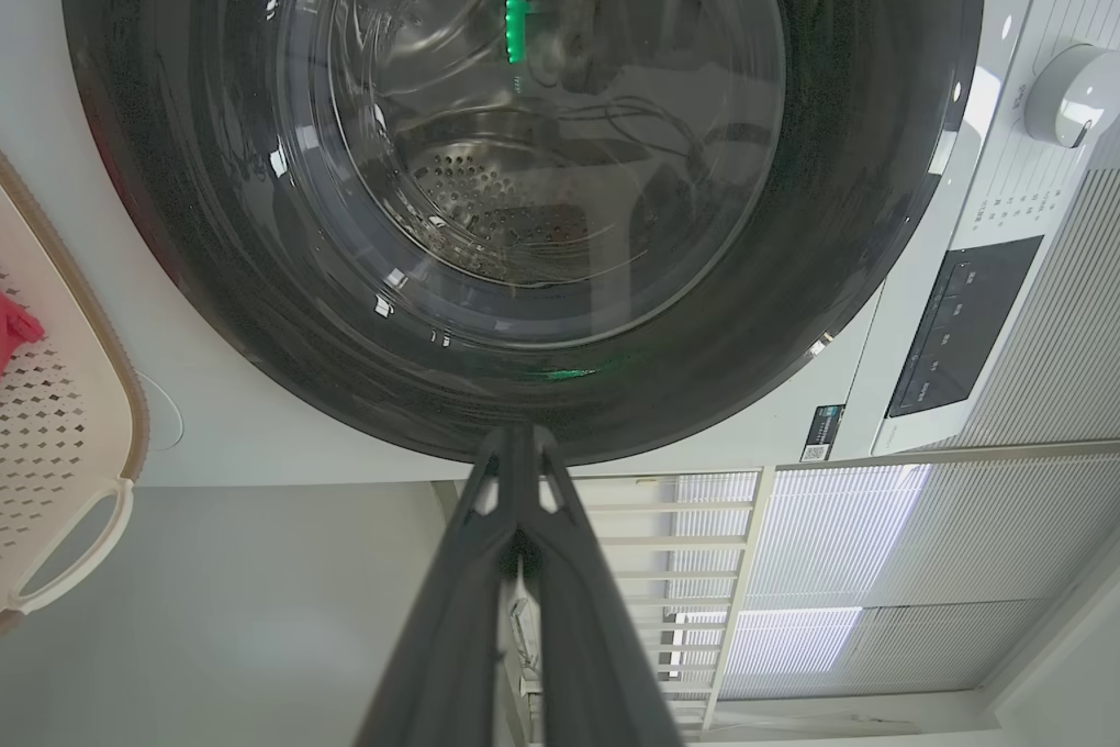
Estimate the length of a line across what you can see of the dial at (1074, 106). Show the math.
True size ≈ 6.0 cm
Endpoints: (1065, 146), (1090, 44)
Apparent size = √((1090 - 1065)² + (146 - 44)²) = 105 px
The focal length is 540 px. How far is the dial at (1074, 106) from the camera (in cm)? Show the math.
Depth = focal length × true size / apparent size = 540 × 6.0 / 105 = 30.9 cm
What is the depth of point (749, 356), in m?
0.374
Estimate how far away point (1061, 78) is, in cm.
31.0
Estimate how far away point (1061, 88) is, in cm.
31.2
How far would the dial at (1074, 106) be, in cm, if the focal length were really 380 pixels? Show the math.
Depth = focal length × true size / apparent size = 380 × 6.0 / 105 = 21.7 cm
